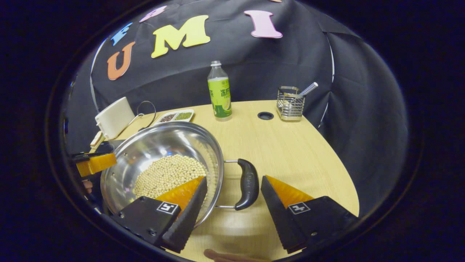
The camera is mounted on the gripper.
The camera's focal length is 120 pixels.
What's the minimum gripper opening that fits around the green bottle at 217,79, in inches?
That'd be about 2.3 inches.
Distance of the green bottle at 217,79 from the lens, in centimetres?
Looks like 29.3 centimetres.
